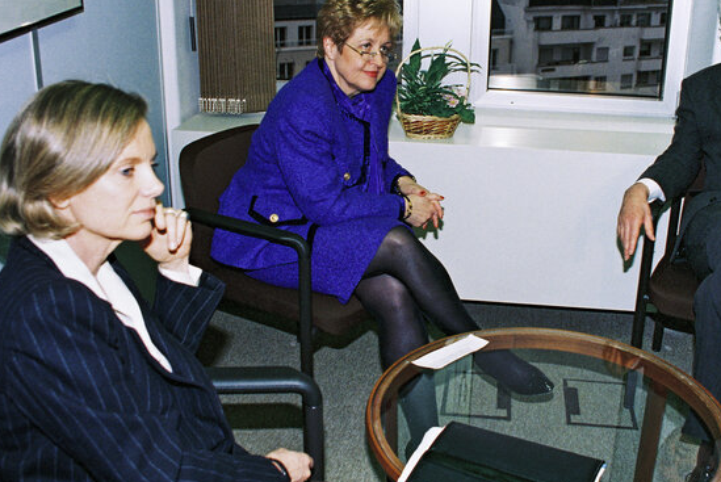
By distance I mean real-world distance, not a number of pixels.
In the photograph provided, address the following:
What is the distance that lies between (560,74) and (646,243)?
1.24 meters

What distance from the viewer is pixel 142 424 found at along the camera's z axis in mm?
1223

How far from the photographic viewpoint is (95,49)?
8.10 feet

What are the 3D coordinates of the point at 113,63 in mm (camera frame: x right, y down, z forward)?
(-776, -559, 2638)

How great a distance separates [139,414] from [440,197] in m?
1.54

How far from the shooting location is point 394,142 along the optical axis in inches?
118

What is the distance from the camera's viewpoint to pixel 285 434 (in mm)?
2524

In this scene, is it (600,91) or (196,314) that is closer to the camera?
(196,314)

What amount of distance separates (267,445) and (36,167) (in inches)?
55.9

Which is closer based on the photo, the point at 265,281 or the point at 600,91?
the point at 265,281

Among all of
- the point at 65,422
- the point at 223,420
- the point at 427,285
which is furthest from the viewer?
the point at 427,285

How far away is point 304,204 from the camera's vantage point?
2.35 meters

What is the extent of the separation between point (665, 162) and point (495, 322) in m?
0.98

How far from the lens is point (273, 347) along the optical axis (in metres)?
3.10

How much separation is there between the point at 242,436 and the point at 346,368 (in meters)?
0.52

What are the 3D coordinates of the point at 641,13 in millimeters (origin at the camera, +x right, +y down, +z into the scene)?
(1125, -909, 3249)

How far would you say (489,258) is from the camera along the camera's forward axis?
3125mm

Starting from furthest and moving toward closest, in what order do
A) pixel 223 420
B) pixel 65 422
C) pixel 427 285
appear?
pixel 427 285 > pixel 223 420 > pixel 65 422

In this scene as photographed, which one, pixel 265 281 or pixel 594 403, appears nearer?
pixel 594 403

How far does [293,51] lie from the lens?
3.47m

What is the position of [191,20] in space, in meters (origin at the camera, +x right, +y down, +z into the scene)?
(-0.65, -0.85, 3.21)

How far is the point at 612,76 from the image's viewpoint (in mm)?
3397

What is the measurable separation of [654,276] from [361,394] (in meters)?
1.00
